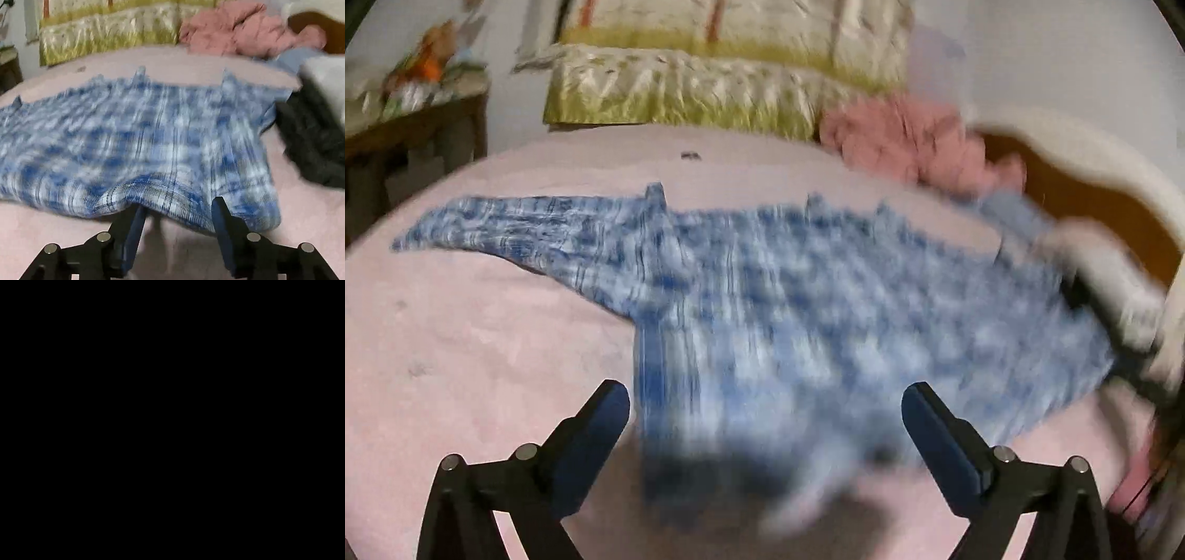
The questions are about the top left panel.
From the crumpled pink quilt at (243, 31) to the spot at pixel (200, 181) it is 92 cm.
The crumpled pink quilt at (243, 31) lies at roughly 78 cm from the camera.
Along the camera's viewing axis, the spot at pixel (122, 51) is 111 cm out.
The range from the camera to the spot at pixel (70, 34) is 108 cm.
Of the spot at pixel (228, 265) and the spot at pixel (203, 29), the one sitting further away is the spot at pixel (203, 29).
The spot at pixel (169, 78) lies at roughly 51 cm from the camera.
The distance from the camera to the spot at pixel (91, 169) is 18 cm.
